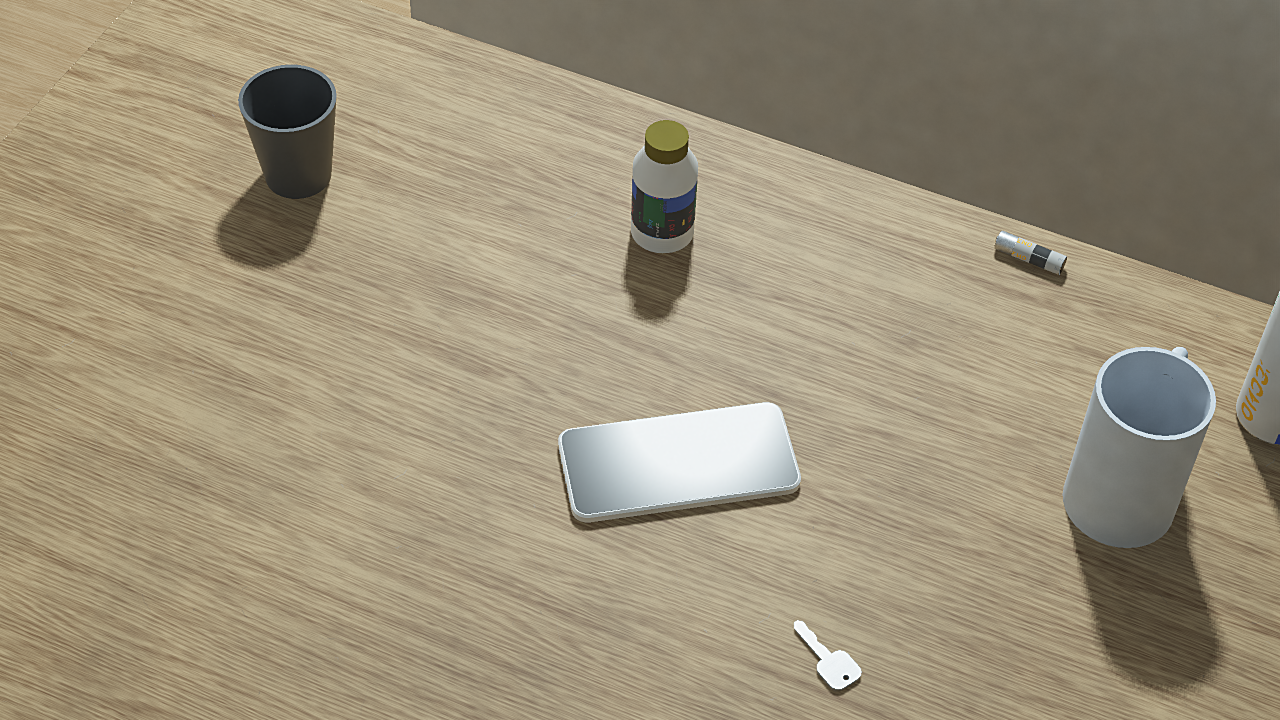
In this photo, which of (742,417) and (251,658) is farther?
(742,417)

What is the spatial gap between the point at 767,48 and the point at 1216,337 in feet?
2.217

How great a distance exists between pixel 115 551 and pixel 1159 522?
66.0cm

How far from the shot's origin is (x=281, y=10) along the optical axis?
165.4cm

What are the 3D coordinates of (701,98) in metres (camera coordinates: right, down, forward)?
(0.061, -0.260, 2.097)

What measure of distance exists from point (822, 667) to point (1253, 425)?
0.349 meters

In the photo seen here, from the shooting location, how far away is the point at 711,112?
6.905ft

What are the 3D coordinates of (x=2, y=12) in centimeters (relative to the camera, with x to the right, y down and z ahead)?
(-91.5, -49.9, 302.5)

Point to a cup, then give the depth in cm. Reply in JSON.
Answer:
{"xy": [290, 107], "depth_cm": 152.4}

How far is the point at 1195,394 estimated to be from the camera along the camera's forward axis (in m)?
1.305

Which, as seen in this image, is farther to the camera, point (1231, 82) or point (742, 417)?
point (1231, 82)

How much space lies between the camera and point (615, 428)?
138.9 centimetres

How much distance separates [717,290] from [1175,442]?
35.7 cm

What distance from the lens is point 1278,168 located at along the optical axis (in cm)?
185.1

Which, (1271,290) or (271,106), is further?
(1271,290)

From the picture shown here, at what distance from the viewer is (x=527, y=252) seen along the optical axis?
1.498 metres

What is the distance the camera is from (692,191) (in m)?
1.466

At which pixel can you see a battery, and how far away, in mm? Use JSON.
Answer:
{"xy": [1030, 252], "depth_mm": 1492}

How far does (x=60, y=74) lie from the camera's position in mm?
2946
